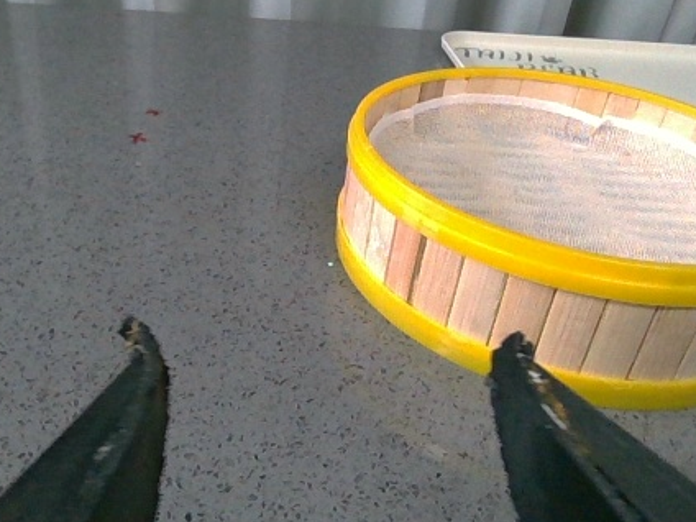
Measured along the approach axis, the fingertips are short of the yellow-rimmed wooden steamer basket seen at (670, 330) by 115 millimetres.
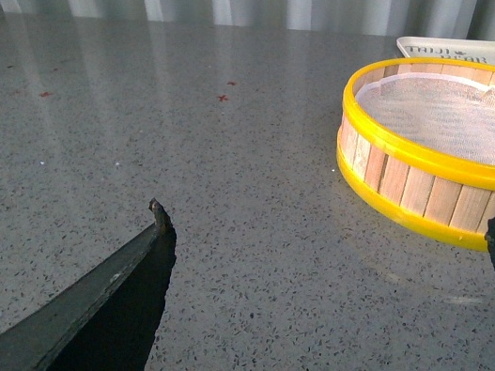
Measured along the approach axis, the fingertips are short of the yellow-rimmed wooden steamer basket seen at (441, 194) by 127 millimetres.
